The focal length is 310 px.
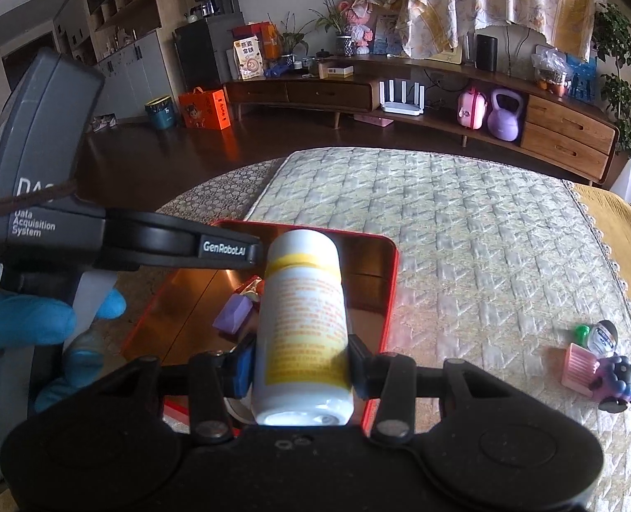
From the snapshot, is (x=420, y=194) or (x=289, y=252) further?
(x=420, y=194)

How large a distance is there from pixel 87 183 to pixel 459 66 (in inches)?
106.95

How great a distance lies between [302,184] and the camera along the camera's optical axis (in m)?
0.438

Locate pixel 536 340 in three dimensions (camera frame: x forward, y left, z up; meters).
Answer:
(0.228, -0.210, -0.077)

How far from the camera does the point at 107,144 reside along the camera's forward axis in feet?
8.527

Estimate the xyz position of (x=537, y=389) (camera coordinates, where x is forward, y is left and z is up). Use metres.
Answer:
(0.195, -0.192, -0.112)

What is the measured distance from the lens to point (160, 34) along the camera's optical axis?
1.912 metres

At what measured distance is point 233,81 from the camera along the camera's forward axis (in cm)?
192.9

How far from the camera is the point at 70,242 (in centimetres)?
8.4

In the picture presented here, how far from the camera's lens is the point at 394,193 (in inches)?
16.27

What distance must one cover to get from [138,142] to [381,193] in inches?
107.77

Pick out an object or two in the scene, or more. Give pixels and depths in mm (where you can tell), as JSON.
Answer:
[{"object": "small clear bottle", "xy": [603, 338]}, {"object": "yellow label", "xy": [304, 317], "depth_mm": 117}]

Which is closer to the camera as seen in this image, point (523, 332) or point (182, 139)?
point (523, 332)

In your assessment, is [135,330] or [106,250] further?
[135,330]

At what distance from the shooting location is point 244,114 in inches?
87.36

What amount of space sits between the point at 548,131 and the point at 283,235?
1.584m

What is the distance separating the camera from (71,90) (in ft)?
0.226

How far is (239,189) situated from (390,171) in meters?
0.235
